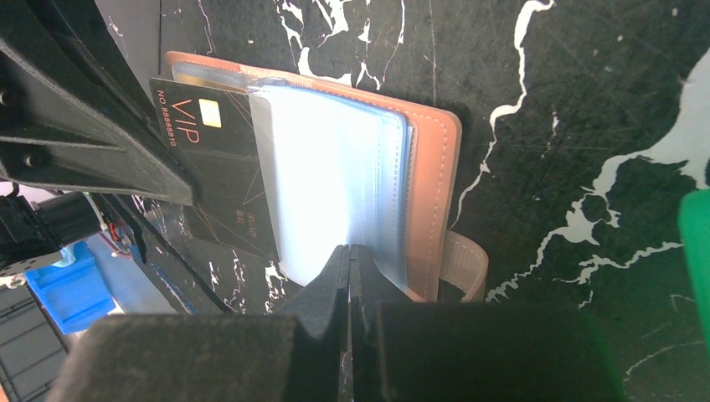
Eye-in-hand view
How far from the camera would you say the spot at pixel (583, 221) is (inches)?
3.7
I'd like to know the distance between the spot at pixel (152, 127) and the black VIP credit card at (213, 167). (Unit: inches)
1.2
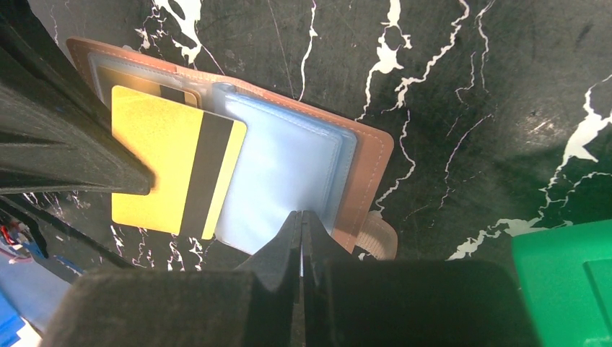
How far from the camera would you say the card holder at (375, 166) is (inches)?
5.1
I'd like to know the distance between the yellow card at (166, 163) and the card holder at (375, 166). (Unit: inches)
3.8
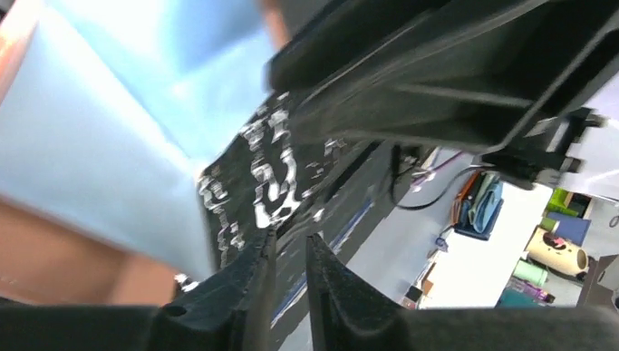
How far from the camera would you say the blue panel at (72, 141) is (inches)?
5.2
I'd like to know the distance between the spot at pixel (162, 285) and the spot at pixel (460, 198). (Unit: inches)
28.2
